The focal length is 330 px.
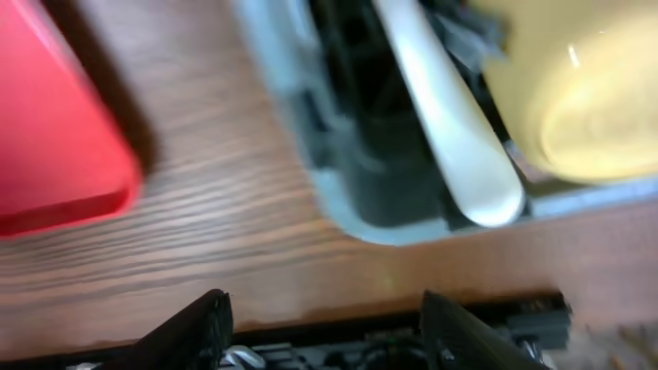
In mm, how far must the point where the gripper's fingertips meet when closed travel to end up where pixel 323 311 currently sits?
248

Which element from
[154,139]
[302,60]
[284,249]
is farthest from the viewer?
[284,249]

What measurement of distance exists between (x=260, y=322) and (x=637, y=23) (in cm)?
35.2

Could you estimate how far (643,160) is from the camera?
3.75 inches

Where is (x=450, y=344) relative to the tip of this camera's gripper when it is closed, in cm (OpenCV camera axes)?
(3.0, 0.3, -1.7)

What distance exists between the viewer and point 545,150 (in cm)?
9.6

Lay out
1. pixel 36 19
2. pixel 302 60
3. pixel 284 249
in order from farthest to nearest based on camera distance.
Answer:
1. pixel 284 249
2. pixel 36 19
3. pixel 302 60

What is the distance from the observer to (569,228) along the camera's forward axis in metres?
0.247

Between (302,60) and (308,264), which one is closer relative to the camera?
(302,60)

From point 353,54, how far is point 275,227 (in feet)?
0.486

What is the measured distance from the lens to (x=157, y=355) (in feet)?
0.191

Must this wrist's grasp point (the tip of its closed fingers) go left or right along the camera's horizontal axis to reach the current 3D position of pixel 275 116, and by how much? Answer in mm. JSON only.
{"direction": "left", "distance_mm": 32}

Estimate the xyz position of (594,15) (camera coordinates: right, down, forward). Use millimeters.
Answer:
(64, -40, 78)

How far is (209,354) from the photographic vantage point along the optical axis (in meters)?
0.083

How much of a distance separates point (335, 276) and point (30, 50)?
267mm

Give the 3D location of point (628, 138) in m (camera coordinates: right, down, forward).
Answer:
(0.083, -0.013, 0.090)

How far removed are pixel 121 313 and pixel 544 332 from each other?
417 mm

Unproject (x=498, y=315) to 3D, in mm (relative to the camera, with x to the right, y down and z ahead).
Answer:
(151, 115, 290)

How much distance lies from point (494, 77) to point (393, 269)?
0.678ft

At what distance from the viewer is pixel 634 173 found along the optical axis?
99 millimetres

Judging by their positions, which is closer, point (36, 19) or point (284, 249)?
point (36, 19)

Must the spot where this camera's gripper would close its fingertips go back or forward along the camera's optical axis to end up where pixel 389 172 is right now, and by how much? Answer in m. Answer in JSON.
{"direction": "forward", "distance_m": 0.062}

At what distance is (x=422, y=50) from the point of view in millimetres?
112

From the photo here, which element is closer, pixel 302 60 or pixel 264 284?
pixel 302 60

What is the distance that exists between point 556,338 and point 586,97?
295 mm

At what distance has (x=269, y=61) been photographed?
0.326 feet

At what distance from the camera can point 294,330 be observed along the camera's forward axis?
1.112 feet
